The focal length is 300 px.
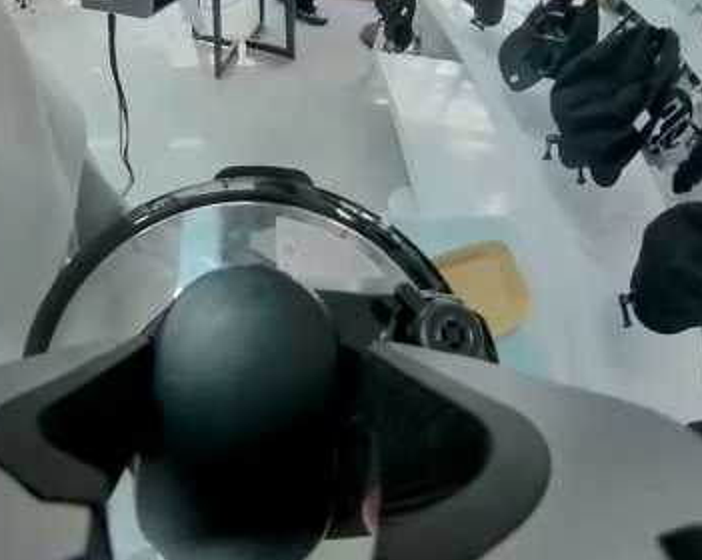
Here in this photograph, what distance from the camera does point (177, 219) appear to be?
0.139 m

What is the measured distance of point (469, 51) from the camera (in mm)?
674

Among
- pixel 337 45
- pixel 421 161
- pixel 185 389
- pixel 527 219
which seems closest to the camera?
pixel 185 389

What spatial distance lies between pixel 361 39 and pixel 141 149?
5.147ft

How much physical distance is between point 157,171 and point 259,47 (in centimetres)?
96.0

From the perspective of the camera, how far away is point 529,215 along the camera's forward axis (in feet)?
1.853

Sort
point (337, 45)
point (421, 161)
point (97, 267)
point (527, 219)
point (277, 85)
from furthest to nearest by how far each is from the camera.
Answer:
point (337, 45)
point (277, 85)
point (421, 161)
point (527, 219)
point (97, 267)

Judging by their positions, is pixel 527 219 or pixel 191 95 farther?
pixel 191 95

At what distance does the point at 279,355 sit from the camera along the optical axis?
0.101 m

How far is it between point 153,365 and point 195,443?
3.1 centimetres

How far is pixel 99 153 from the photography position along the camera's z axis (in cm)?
98.0

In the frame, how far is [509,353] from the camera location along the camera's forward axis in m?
0.437

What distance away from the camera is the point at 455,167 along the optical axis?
1.143 metres

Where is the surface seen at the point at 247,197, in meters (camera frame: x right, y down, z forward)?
(-0.058, -0.047, 0.161)

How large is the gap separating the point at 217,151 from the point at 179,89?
48.6 cm

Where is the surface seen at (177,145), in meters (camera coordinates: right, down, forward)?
(-0.755, -0.582, 1.082)

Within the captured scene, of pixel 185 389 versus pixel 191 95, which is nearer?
pixel 185 389

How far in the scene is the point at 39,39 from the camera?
3.042 ft

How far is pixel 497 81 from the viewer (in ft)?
2.072

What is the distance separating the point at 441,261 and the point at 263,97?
1321mm

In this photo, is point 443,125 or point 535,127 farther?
point 443,125

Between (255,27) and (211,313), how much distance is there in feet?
6.594

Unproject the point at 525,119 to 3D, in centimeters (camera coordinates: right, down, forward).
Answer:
(41.5, -33.1, 61.4)
